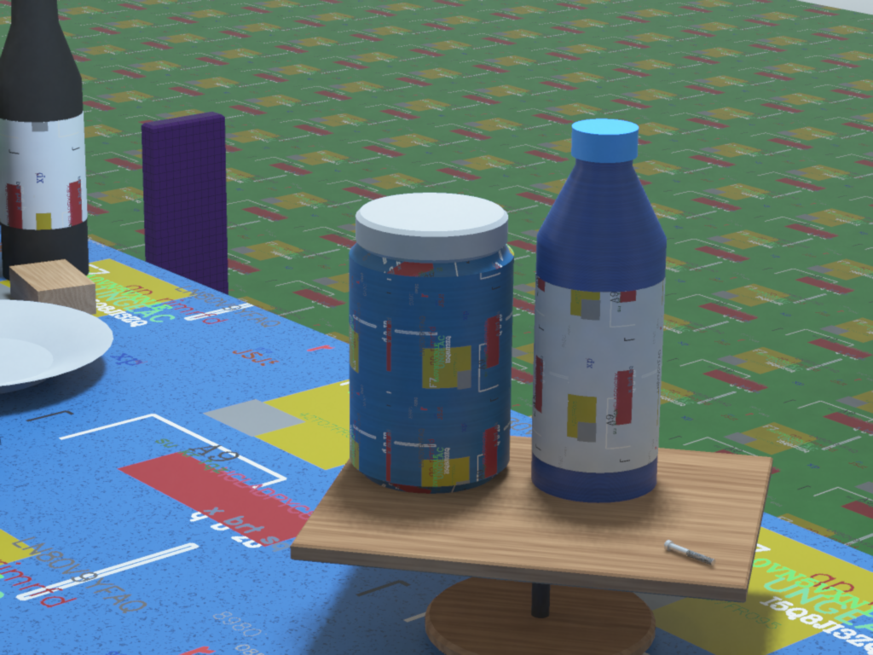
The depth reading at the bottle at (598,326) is 106 centimetres.
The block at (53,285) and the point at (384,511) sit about 54 centimetres from each other.
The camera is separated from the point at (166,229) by 356 centimetres.
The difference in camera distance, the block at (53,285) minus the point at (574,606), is 44 centimetres.
